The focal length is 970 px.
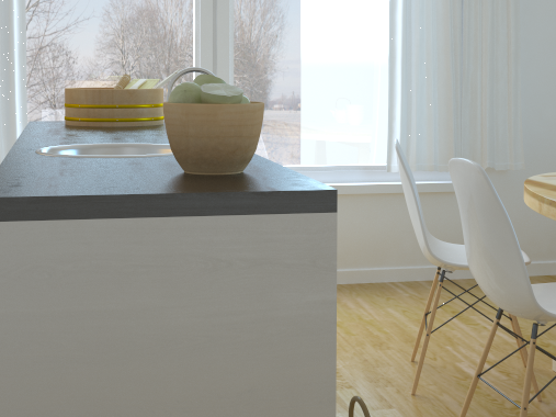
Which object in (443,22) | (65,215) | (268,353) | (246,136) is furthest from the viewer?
(443,22)

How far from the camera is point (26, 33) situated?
490 centimetres

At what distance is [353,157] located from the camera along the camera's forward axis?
5367 mm

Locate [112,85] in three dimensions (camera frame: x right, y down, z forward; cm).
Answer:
(-87, -64, 503)

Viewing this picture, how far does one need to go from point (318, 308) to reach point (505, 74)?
12.8ft

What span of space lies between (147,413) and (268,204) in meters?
0.40

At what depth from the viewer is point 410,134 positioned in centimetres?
525

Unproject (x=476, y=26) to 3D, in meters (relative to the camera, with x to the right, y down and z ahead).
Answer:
(1.08, -0.99, 5.24)

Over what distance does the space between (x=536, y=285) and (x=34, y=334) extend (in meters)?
1.98

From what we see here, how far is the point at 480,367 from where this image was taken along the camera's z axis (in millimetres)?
3113

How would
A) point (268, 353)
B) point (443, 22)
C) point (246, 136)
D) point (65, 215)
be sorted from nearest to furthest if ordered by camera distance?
point (65, 215)
point (268, 353)
point (246, 136)
point (443, 22)

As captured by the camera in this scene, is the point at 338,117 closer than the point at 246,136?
No

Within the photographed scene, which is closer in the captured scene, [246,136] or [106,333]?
[106,333]

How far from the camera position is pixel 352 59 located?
208 inches

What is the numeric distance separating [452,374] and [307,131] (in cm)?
190

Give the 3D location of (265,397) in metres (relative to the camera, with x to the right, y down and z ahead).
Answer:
(-0.02, 0.32, 1.72)

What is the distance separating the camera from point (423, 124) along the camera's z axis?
5219 millimetres

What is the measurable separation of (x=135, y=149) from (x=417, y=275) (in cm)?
305

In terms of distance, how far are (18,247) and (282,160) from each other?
373cm

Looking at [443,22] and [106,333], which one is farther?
[443,22]

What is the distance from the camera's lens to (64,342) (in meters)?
1.63

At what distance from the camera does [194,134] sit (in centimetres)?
187

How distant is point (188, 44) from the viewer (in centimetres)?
508
